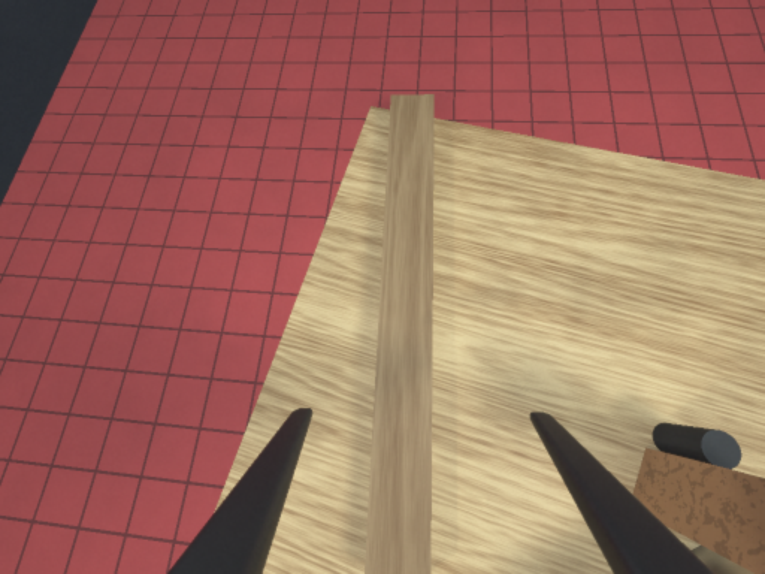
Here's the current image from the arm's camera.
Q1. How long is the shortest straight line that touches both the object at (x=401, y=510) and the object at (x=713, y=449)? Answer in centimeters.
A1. 11 cm.

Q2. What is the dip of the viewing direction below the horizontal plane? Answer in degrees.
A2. 73°.

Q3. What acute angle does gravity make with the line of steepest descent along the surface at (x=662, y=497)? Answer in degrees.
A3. 0°.

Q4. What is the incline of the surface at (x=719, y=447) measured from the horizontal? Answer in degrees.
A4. 0°.

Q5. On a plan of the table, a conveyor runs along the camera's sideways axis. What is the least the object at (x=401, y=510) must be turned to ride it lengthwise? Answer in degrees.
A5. 87°.

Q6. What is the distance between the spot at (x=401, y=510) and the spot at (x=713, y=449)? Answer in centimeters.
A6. 13 cm.

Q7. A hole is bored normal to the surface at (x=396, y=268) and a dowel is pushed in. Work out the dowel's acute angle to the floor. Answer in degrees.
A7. 90°.

